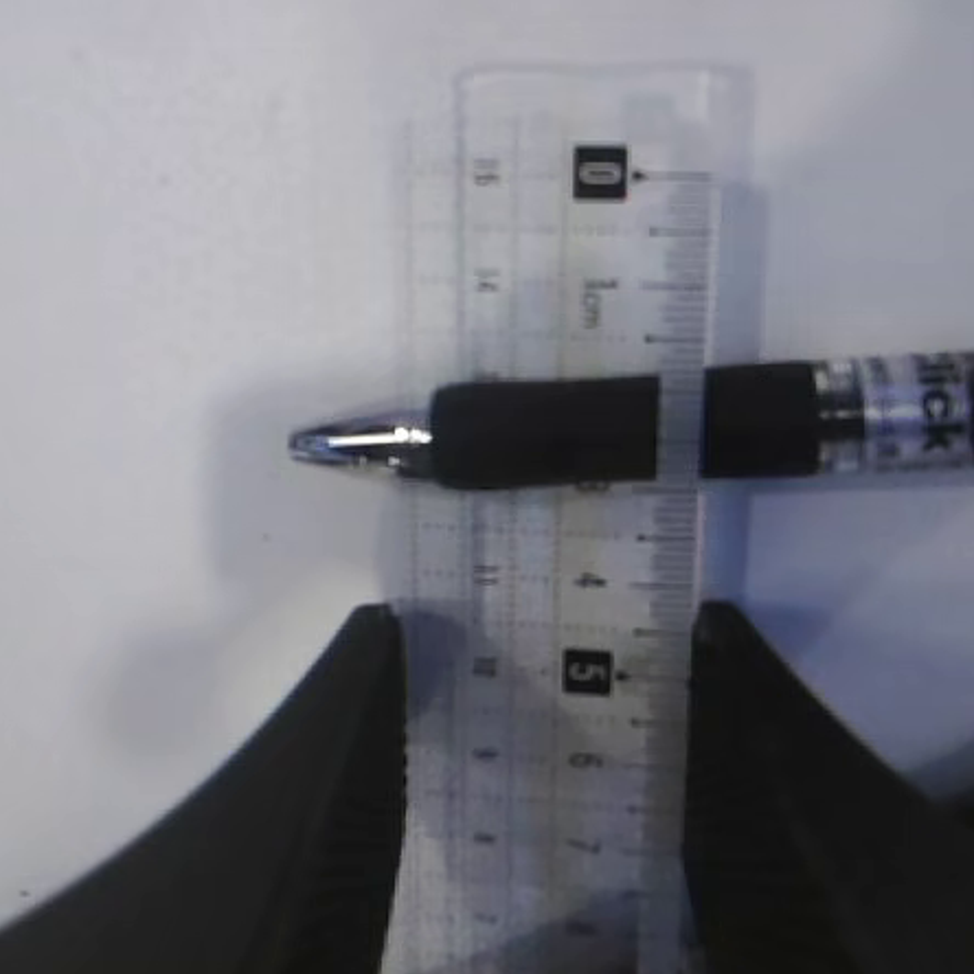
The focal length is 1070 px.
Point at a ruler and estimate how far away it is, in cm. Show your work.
Position in the image: (560, 222)
Endpoints: (402, 519), (698, 526)
Apparent size = √((698 - 402)² + (526 - 519)²) = 296 px
True size ≈ 3.2 cm
Distance from the camera = focal length · true size / apparent size = 1070 · 3.2 / 296 = 11.6 cm
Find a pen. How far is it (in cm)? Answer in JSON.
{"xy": [961, 409], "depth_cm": 10.3}
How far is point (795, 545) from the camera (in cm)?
11.8
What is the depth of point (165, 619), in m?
0.127
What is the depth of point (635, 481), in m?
0.109
